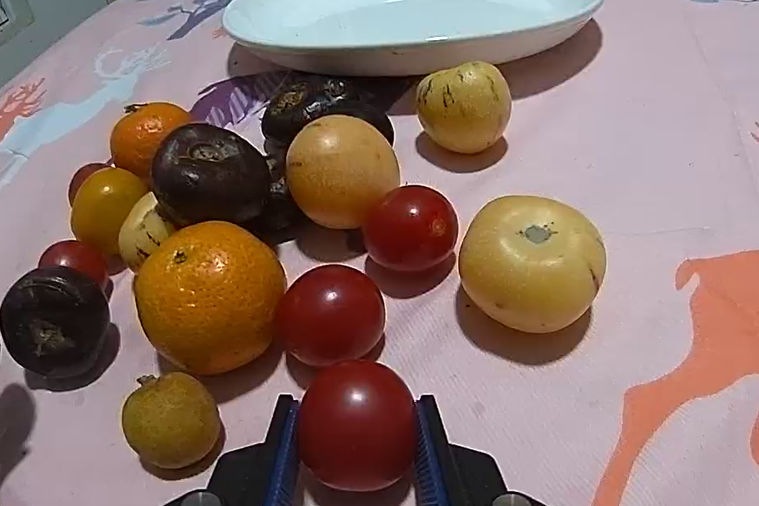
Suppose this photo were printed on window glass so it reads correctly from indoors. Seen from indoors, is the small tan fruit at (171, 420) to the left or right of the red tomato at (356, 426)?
left
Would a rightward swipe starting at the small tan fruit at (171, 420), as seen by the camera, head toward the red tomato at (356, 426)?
yes
